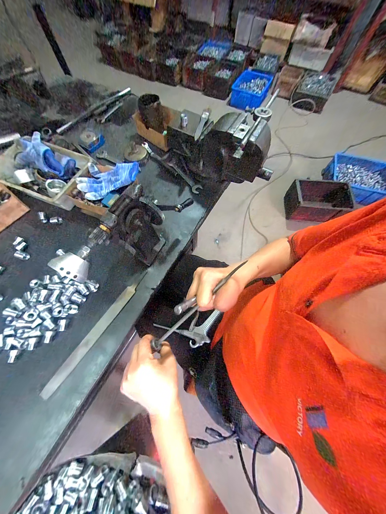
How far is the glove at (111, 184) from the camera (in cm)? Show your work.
Opposite edges: (78, 189), (139, 167)
Real size ≈ 18.8 cm
Apparent size = sqrt((139 - 78)^2 + (189 - 167)^2) = 65 px
Focal length ≈ 170 px
Distance from the camera = focal length * real size / apparent size = 170 * 18.8 / 65 = 49.2 cm
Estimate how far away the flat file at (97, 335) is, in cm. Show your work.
Opposite edges: (147, 271), (42, 398)
Real size ≈ 36.1 cm
Apparent size = sqrt((147 - 42)^2 + (398 - 271)^2) = 165 px
Distance from the camera = focal length * real size / apparent size = 170 * 36.1 / 165 = 37.2 cm
